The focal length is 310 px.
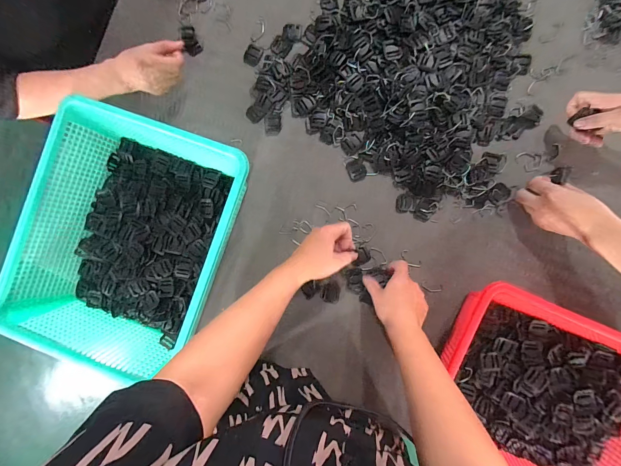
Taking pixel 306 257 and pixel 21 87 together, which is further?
pixel 21 87

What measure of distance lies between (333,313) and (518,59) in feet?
1.79

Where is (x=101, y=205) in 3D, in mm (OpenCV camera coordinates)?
(-376, -49, 553)

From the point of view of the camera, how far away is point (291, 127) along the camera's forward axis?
56.4cm

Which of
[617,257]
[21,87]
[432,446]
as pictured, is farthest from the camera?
[21,87]

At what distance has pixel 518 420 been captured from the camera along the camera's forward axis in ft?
1.66

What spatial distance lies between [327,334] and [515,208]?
1.283ft

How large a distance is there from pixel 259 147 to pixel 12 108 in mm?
450

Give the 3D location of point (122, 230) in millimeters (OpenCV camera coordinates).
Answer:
(-334, -5, 546)

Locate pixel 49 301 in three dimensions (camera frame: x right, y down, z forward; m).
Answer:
(-0.459, 0.121, 0.542)

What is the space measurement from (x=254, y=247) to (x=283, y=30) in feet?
1.33

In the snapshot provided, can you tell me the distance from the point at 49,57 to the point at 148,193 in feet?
1.18

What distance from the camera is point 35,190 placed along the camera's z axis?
0.46m

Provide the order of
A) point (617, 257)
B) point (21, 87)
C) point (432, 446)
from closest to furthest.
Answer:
point (432, 446), point (617, 257), point (21, 87)

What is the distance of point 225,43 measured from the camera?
57.9 cm

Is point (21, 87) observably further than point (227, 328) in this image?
Yes

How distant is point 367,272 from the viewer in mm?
546

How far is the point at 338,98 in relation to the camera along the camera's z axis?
546 millimetres

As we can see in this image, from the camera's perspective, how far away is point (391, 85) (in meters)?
0.52

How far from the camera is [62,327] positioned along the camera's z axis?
0.52 metres

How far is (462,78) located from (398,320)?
42.3cm

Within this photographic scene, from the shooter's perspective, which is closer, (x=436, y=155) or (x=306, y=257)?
(x=306, y=257)

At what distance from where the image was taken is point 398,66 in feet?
1.72
